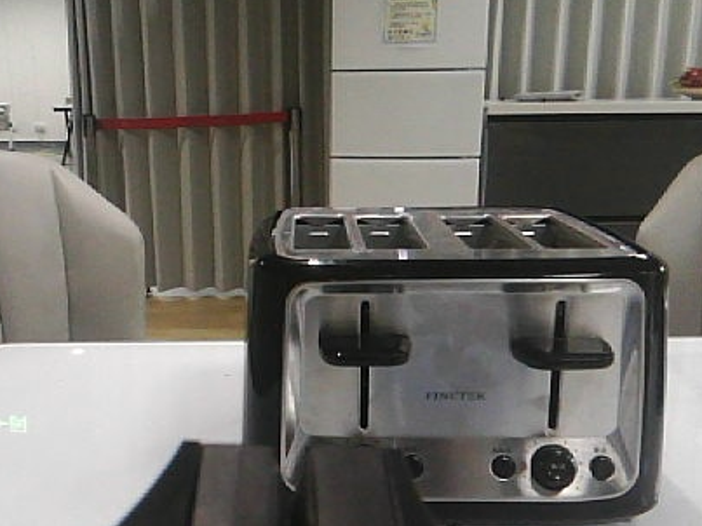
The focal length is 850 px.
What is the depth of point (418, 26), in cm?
322.0
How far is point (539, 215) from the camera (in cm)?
66.6
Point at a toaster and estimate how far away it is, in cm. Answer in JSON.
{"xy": [486, 342], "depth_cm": 50.8}
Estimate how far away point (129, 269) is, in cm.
164.0
